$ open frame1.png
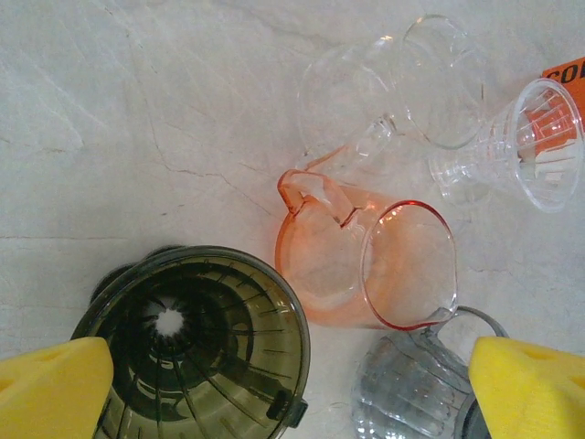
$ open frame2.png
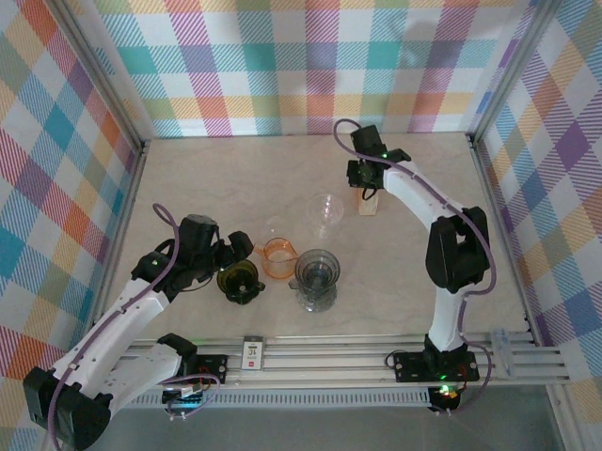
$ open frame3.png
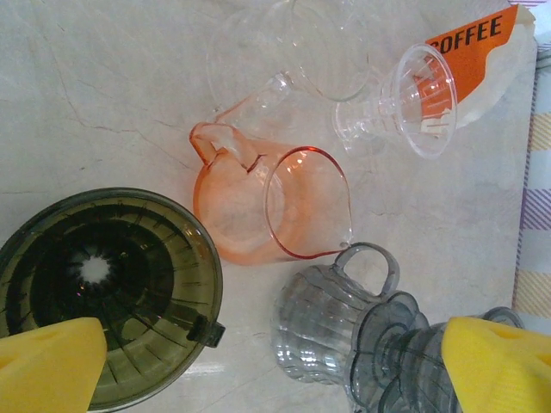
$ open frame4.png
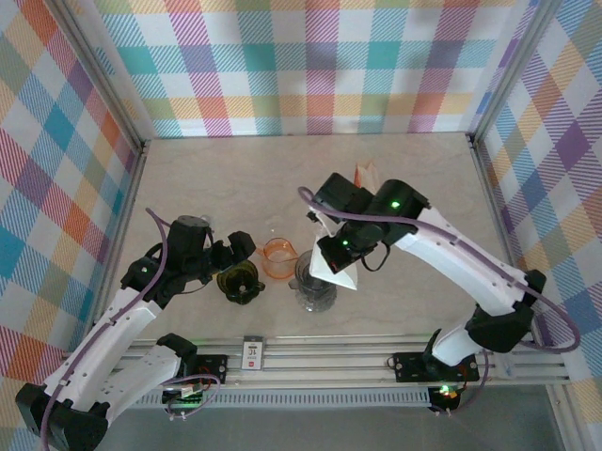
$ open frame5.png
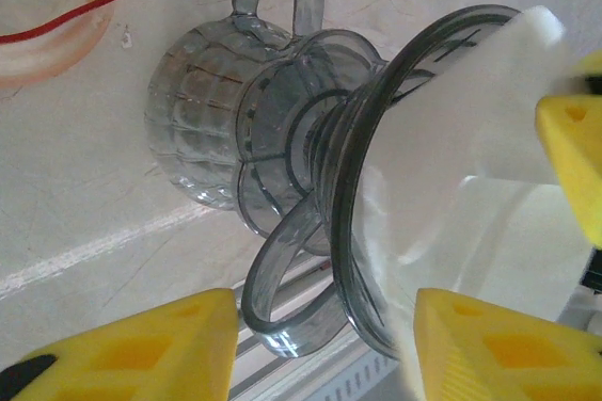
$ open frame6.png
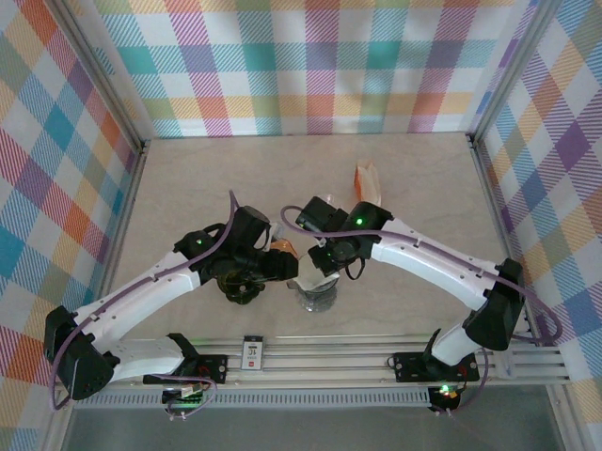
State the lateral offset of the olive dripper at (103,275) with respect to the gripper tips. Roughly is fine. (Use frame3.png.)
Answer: Left: 0.11 m
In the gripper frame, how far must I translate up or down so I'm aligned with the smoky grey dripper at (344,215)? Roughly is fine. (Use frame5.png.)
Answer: Up: 0.02 m
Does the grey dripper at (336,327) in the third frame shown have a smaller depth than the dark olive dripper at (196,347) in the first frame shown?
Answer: No
